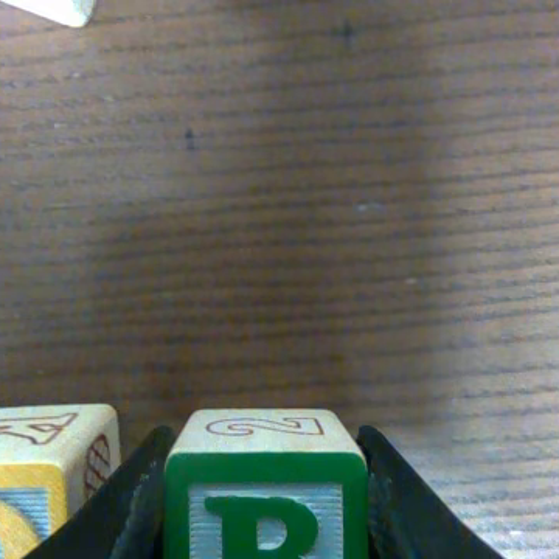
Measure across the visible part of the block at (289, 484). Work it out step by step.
Actual size ~ 2.8 cm
Endpoints: (166, 484), (365, 484)
Apparent size = 365 - 166 = 199 px
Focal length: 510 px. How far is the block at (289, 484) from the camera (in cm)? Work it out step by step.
Distance = focal length * actual size / apparent size = 510 * 2.8 / 199 = 7.2 cm
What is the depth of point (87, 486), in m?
0.083
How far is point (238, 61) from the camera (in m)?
0.100
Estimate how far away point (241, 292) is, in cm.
10.3
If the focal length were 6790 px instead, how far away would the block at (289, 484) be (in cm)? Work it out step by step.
Distance = focal length * actual size / apparent size = 6790 * 2.8 / 199 = 95.5 cm
